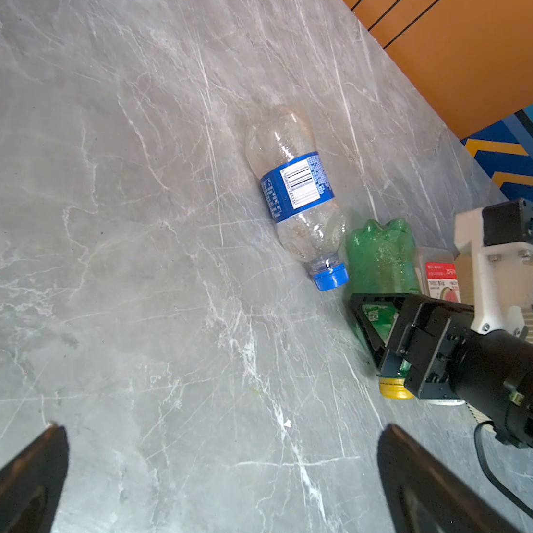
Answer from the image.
Q1. Suppose the red-labelled juice bottle located at (441, 277) is dragged straight away from the blue-labelled bottle located at (298, 198). Which way does it move in the camera's view, right or left?
A1. Right

Q2. If the red-labelled juice bottle located at (441, 277) and the blue-labelled bottle located at (298, 198) were accidentally swapped, on which side of the blue-labelled bottle located at (298, 198) would the red-labelled juice bottle located at (441, 277) then be, left or right?
A2. Left

